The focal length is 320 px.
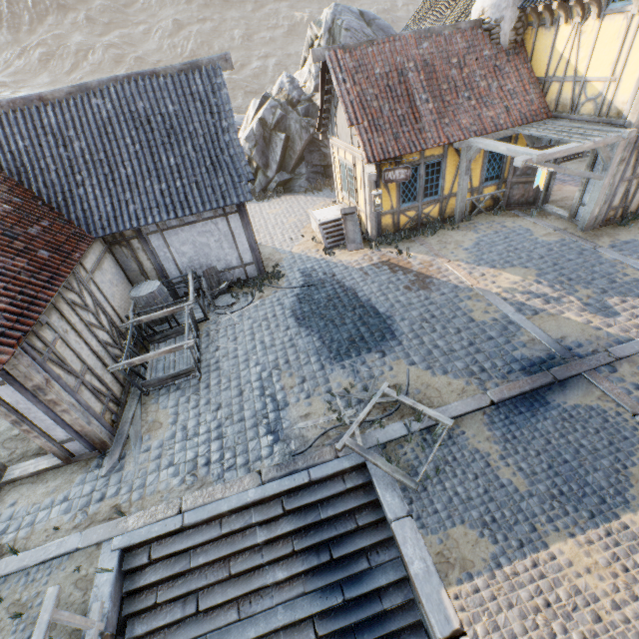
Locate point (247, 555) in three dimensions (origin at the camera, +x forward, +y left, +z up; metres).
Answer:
(5.40, 1.22, -3.99)

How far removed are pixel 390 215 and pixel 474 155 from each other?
3296 millimetres

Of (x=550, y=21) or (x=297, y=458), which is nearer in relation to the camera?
(x=297, y=458)

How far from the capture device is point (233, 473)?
5.98 m

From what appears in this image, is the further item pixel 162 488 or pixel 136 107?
pixel 136 107

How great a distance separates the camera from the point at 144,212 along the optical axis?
335 inches

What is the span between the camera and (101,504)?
5910mm

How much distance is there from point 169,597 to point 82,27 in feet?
289

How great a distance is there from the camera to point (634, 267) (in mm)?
8711

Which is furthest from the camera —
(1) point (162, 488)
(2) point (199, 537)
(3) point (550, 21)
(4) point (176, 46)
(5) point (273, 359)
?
(4) point (176, 46)

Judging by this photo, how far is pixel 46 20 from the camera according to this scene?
58969 millimetres

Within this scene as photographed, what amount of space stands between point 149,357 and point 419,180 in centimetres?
1009

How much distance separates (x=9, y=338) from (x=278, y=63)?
6119 centimetres

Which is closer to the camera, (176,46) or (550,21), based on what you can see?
(550,21)

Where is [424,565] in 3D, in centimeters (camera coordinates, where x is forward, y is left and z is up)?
(452, -149, -348)

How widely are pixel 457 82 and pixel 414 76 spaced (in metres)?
1.56

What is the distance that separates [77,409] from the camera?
609 cm

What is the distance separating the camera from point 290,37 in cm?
5775

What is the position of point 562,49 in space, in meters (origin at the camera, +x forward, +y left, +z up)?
(9.67, -7.36, 8.18)

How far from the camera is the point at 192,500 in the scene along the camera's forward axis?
5.65 metres

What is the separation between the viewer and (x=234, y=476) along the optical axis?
233 inches

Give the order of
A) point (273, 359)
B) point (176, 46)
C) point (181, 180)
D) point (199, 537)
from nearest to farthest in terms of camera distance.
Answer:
point (199, 537) < point (273, 359) < point (181, 180) < point (176, 46)

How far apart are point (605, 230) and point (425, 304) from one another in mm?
6898
